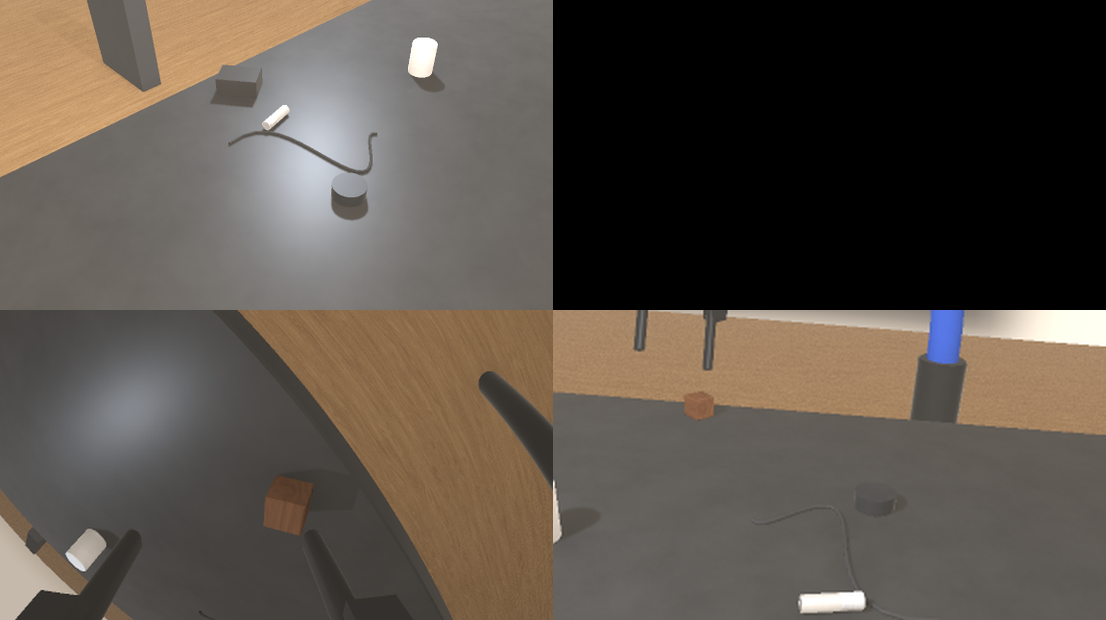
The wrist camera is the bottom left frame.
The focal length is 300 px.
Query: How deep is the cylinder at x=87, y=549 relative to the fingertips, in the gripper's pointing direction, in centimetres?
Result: Approx. 18.9 cm.
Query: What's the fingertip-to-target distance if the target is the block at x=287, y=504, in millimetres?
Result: Approx. 55 mm.
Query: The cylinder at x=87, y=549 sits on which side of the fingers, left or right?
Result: Left.
